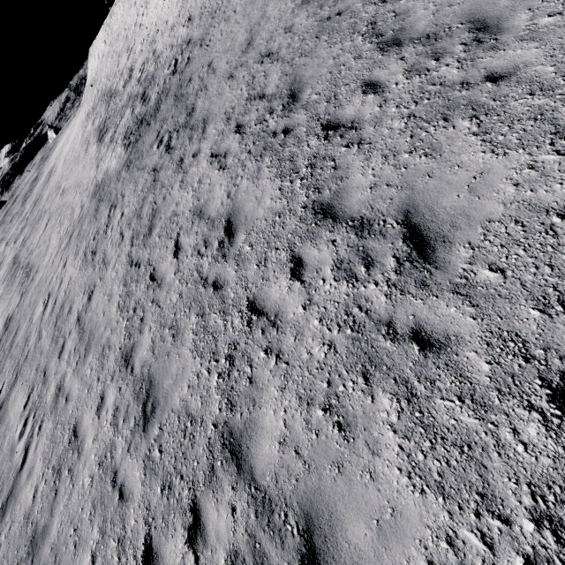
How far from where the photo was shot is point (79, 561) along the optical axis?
16.5 feet

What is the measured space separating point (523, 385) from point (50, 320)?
47.9 feet

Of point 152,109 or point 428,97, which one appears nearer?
point 428,97

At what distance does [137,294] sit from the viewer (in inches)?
310

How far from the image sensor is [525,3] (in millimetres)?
4449

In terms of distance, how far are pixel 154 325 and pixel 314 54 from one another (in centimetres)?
822

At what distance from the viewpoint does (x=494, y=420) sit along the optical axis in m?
2.70

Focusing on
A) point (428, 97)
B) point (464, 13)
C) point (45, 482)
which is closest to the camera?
point (428, 97)

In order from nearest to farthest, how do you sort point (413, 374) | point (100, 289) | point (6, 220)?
point (413, 374)
point (100, 289)
point (6, 220)

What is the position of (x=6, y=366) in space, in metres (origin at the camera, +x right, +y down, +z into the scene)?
(-12.27, 3.75, 12.56)

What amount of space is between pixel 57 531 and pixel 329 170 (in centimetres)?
904

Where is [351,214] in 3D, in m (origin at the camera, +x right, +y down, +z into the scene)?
(1.15, -1.12, 4.69)

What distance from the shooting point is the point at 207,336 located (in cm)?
549

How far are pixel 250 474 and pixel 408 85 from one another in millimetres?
6935

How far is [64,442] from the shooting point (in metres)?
6.96

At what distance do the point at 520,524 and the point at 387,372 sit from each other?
5.16 feet

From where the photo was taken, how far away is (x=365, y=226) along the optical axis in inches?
175

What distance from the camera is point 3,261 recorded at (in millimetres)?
31625

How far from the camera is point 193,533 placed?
4.00 meters

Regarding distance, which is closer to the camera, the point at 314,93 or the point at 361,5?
the point at 314,93

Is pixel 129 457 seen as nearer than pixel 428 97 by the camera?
No

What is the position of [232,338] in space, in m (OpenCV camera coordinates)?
(-0.90, 1.01, 5.09)

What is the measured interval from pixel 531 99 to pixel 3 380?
18563mm
